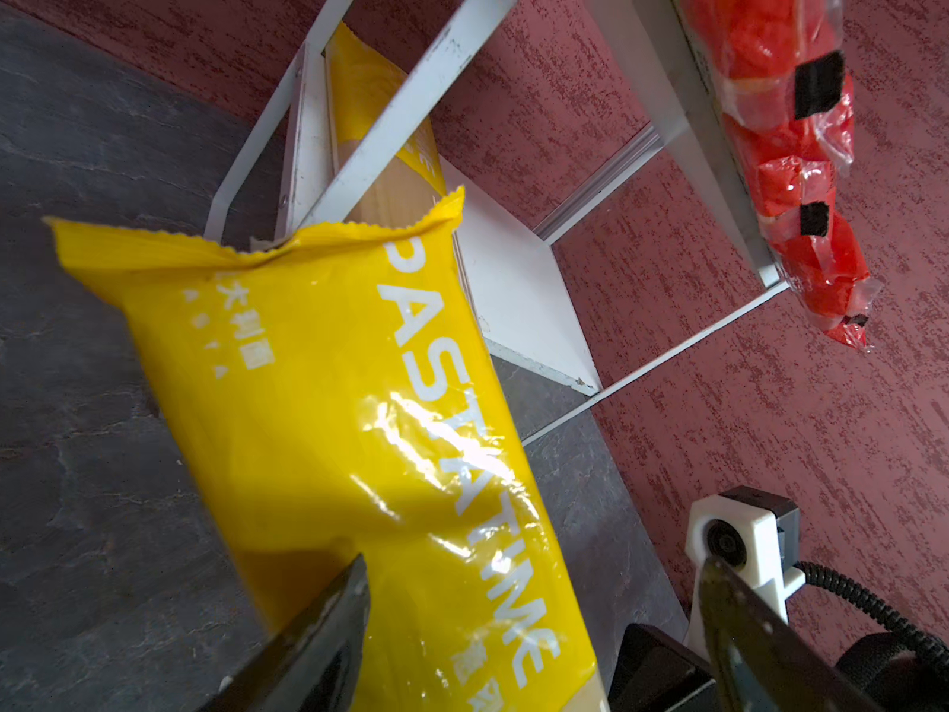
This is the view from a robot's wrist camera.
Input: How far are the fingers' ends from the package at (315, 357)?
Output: 7.0 cm
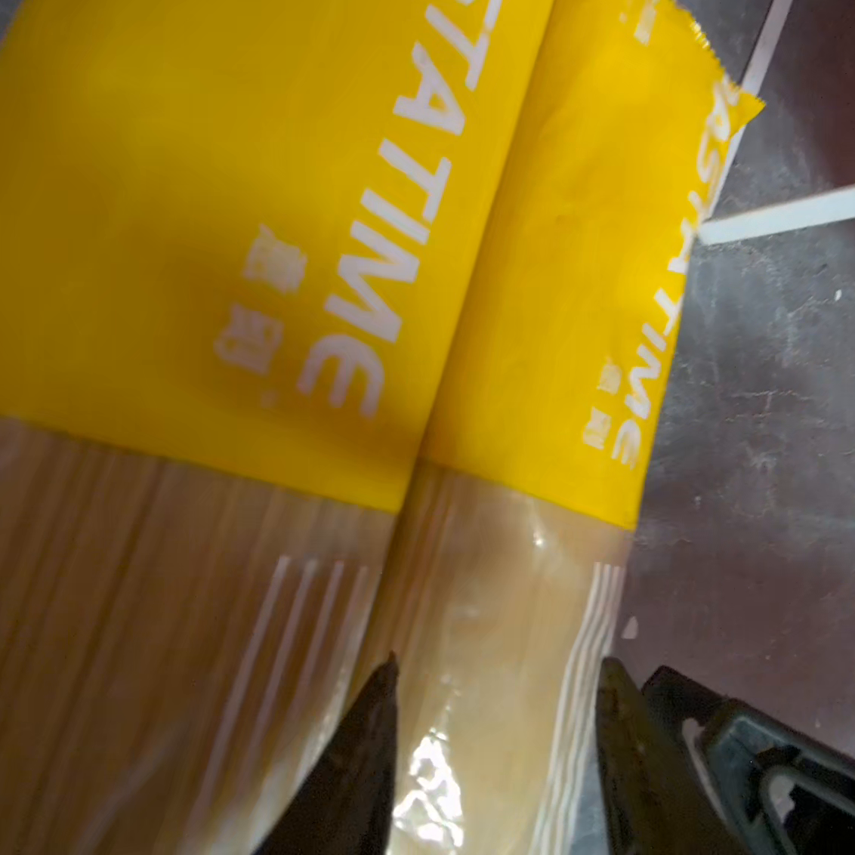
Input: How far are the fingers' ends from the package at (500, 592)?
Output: 2.4 cm
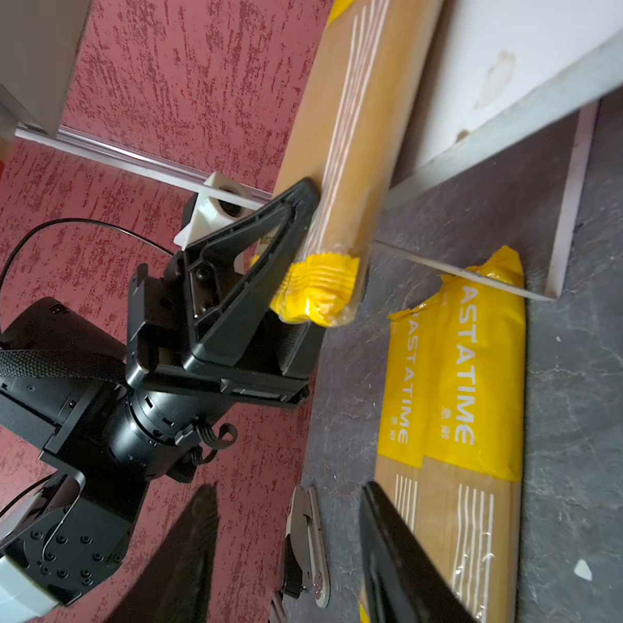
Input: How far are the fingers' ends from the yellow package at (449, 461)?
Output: 21.6 cm
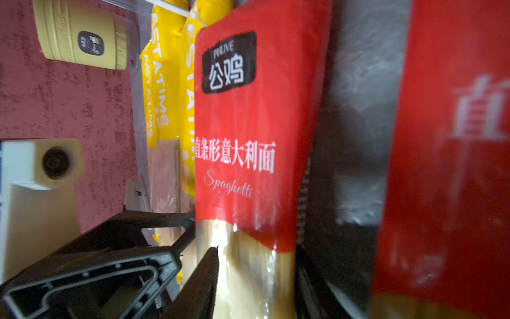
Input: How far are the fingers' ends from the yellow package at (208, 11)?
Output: 14.9 cm
